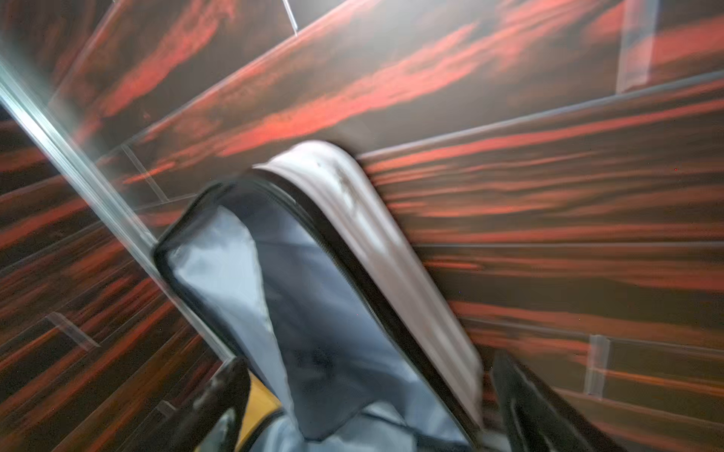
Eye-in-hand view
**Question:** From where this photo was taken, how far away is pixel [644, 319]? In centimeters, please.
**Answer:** 22.7cm.

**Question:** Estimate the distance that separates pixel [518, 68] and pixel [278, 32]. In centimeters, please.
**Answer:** 20.3cm.

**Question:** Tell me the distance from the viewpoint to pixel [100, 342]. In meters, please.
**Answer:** 0.607m.

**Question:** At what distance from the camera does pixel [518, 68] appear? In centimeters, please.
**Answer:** 17.4cm.

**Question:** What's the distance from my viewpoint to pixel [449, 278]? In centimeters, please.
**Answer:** 29.4cm.

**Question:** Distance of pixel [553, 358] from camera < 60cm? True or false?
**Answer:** True.

